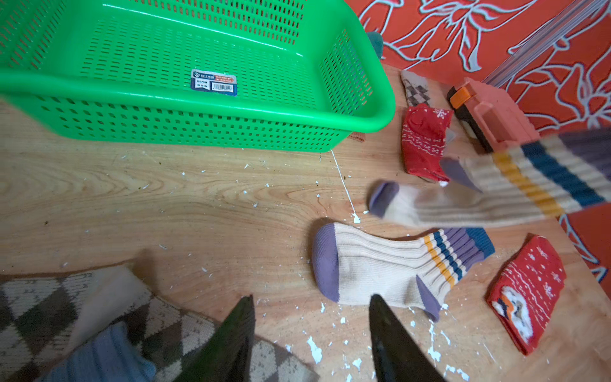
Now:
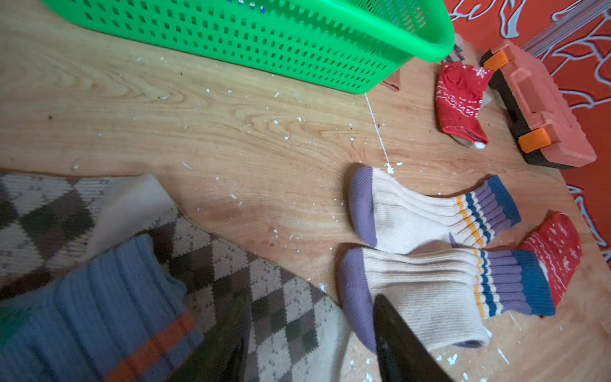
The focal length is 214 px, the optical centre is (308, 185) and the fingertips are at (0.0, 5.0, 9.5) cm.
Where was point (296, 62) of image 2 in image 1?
[259, 141]
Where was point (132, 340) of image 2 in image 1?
out of view
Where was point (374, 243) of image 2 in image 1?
[336, 298]
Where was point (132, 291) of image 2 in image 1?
[105, 379]
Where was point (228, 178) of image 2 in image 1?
[200, 252]
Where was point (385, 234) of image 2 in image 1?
[348, 287]
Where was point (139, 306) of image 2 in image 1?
out of view
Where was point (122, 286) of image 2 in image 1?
[96, 375]
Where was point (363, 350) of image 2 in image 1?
out of view
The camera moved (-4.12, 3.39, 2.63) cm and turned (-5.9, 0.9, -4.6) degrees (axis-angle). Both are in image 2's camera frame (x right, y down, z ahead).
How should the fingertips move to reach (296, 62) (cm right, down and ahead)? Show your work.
In image 1: (259, 141)
Lens distortion: small, but non-square pixels can throw off triangulation
Estimated depth ~ 20.0 cm
Right of the camera ~ -1.1 cm
Down from the camera ~ -10.7 cm
Offset = (right, down, depth) - fingertips = (-1.1, -10.7, 20.0) - (0.0, 5.0, 9.5) = (-1.1, -15.7, 10.5) cm
Between the fingers? no
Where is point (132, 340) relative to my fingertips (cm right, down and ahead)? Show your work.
In image 1: out of view, so can't triangulate
Estimated depth ~ 10.6 cm
Right of the camera ~ -8.8 cm
Down from the camera ~ 7.2 cm
Offset = (right, down, depth) - fingertips = (-8.8, 7.2, 10.6) - (0.0, 5.0, 9.5) = (-8.8, 2.2, 1.1) cm
Between the fingers? no
